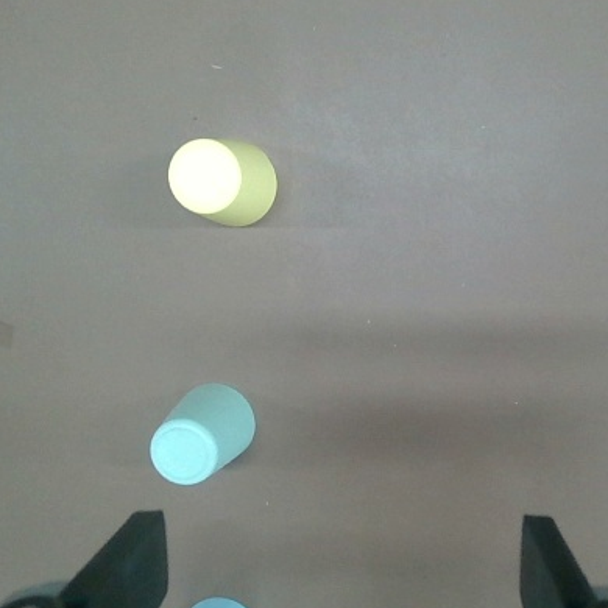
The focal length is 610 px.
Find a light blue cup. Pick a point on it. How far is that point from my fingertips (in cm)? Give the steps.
Where the fingertips would meet: at (350, 529), depth ≈ 16.4 cm
Light blue cup: at (208, 431), depth ≈ 48.9 cm
Forward = object depth - fingertip depth = 48.9 - 16.4 = 32.5 cm
Right of the fingertips ≈ -13.7 cm
Down from the fingertips ≈ 3.9 cm
Distance = √(forward² + right² + down²) = √(32.5² + (-13.7)² + 3.9²) = 35.5 cm
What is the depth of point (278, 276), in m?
0.550
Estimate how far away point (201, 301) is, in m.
0.556
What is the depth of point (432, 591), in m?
0.583
